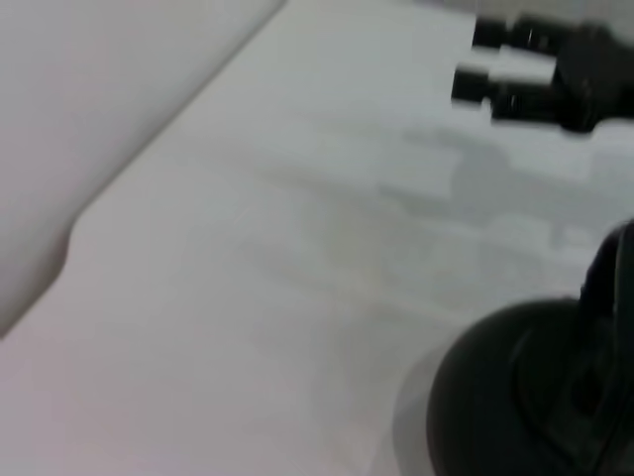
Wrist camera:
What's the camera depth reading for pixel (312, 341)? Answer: 39.4 cm
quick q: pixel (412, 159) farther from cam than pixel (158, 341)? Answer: yes
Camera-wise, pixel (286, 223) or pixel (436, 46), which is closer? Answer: pixel (286, 223)
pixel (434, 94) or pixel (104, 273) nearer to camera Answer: pixel (104, 273)
